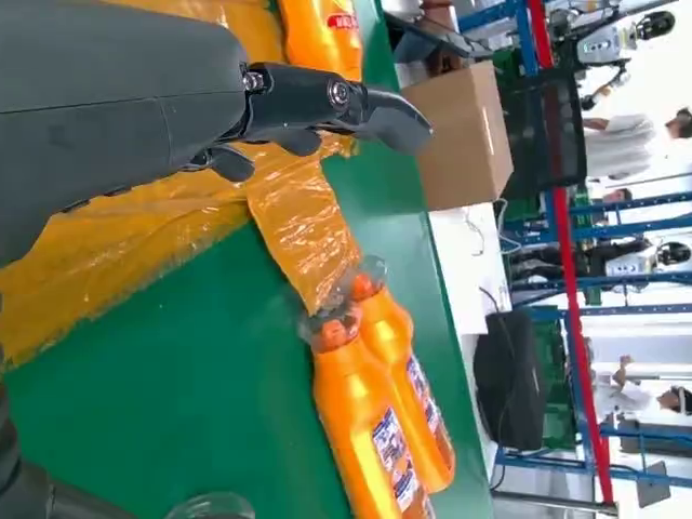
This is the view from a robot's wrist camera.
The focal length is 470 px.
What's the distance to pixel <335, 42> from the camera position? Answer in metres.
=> I'd say 0.436 metres.
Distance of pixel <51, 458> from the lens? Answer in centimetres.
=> Estimated at 23.0 centimetres.
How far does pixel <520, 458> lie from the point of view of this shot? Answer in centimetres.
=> Around 290.6 centimetres.
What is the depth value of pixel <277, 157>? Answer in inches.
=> Estimated at 16.6 inches.
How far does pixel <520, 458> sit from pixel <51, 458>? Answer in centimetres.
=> Straight line: 315.1 centimetres.
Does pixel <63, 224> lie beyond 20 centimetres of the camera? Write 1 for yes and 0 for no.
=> 1
